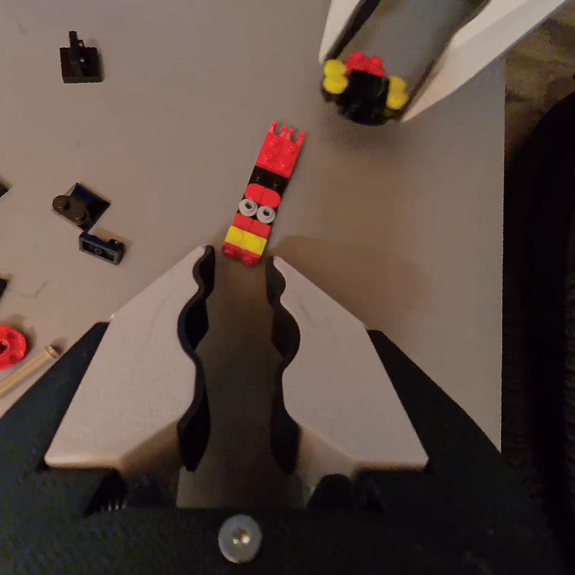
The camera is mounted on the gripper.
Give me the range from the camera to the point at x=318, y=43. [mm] 192 millimetres.
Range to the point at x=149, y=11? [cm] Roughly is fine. 17 centimetres.
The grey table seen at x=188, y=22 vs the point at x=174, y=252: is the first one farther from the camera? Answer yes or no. Yes.
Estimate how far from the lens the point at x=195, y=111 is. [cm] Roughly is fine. 17 centimetres.
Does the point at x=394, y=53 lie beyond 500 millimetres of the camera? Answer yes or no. No.
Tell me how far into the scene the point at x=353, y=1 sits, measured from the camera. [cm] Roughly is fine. 13 centimetres.
